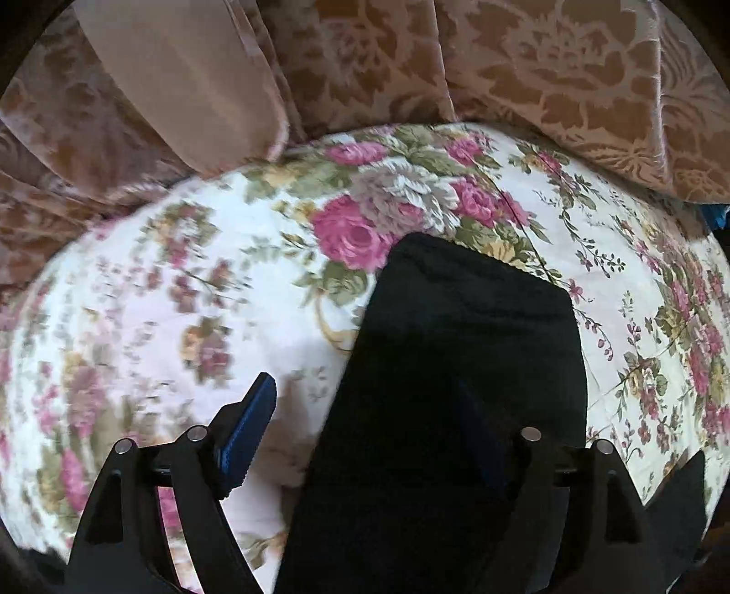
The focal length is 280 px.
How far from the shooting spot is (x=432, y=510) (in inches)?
4.03

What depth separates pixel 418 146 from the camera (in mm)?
220

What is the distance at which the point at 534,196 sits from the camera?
0.200 metres

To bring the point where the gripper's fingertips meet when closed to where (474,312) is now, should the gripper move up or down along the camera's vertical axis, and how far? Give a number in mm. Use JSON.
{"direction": "up", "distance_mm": 33}

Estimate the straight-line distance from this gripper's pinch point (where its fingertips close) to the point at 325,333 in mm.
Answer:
35

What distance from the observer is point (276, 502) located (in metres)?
0.106

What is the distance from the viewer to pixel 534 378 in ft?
0.431

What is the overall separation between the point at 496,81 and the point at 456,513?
331 mm

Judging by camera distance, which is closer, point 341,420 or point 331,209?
point 341,420

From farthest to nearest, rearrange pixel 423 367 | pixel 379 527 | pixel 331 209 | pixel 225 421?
pixel 331 209
pixel 423 367
pixel 379 527
pixel 225 421

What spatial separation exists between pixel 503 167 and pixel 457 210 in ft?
0.294

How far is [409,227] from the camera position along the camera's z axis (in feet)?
0.575

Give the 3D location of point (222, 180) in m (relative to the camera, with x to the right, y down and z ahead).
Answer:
(-0.118, -0.103, 0.193)

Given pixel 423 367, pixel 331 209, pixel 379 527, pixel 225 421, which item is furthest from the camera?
pixel 331 209

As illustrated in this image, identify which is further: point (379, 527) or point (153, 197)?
point (153, 197)

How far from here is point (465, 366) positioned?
13.6cm

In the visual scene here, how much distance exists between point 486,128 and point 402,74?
11.8 centimetres

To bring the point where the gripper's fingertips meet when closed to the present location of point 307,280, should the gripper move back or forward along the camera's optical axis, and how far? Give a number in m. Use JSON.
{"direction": "forward", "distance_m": 0.028}

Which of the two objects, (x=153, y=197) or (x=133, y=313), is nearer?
(x=133, y=313)

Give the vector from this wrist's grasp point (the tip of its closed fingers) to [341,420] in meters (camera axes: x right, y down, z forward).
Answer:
(-0.013, 0.018, -0.003)

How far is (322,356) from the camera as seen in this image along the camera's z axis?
140mm

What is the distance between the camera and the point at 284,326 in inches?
5.75

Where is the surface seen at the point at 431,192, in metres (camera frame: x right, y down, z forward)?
(0.048, -0.083, 0.190)

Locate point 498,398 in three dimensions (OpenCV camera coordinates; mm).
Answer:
(68, 48, 127)

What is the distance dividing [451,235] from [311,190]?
0.333 feet

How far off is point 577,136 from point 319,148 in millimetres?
269

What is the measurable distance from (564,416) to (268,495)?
16.1 cm
